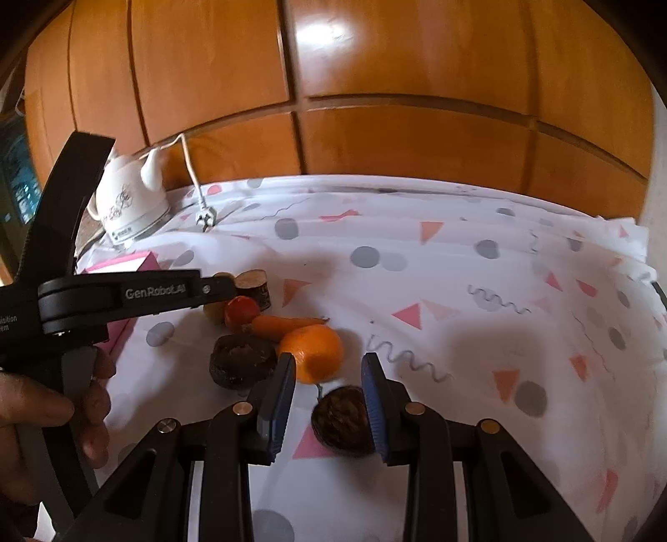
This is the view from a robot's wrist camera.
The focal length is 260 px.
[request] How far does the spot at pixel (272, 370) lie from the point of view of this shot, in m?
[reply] about 0.150 m
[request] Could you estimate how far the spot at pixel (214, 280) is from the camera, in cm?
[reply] about 17.2 cm
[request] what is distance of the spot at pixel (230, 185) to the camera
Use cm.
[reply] about 40.3 cm
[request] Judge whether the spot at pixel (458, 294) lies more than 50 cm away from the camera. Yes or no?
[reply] no
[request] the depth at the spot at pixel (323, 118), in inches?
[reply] about 13.3 in
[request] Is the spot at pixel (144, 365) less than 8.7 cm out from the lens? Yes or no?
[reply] no
